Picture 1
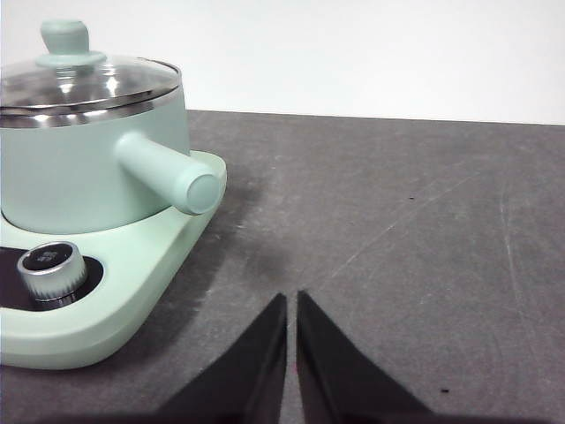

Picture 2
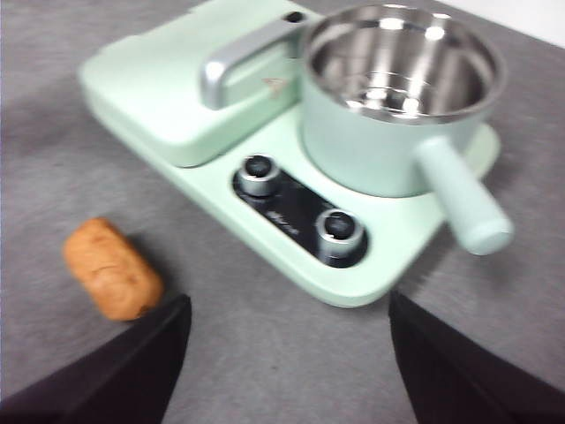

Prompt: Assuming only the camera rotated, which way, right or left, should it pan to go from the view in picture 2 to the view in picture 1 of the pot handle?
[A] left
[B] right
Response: B

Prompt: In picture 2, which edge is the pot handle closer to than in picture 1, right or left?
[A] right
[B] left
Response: A

